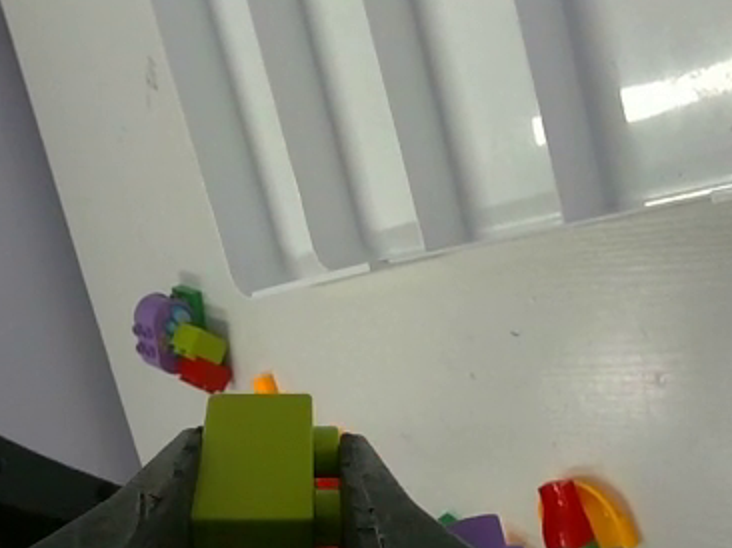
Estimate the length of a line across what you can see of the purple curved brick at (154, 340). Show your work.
Actual size ≈ 5.8 cm
Edge pixels: (151, 295), (156, 367)
Apparent size = √((156 - 151)² + (367 - 295)²) = 72 px
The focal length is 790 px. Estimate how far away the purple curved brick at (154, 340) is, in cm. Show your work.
Depth = focal length × actual size / apparent size = 790 × 5.8 / 72 = 63.6 cm
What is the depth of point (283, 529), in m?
0.122
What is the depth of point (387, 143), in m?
0.425
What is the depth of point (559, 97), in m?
0.323
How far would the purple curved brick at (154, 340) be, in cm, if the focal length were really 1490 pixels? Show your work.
Depth = focal length × actual size / apparent size = 1490 × 5.8 / 72 = 120.0 cm
